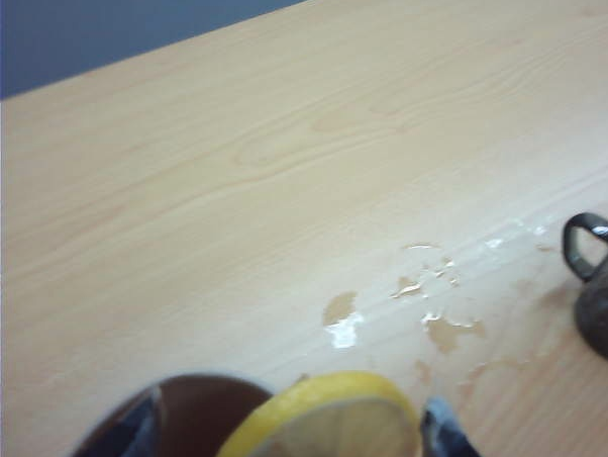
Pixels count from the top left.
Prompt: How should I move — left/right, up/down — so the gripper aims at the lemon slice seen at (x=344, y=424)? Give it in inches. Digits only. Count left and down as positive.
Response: [-0.5, 0.6]

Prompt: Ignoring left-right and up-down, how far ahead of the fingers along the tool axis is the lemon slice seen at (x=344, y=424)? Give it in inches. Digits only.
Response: 0.4

